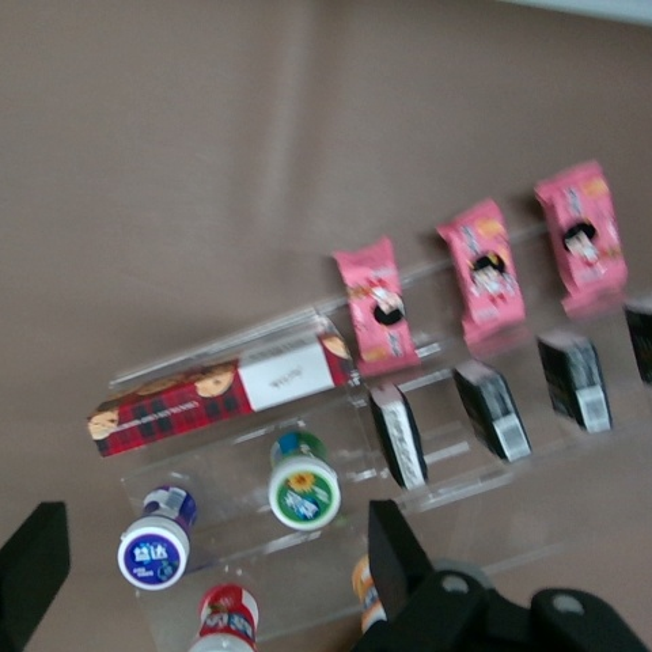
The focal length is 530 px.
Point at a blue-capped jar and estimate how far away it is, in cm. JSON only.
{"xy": [155, 544], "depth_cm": 40.9}
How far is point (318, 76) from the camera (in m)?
0.531
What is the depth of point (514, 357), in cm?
54.2
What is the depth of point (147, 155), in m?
0.546
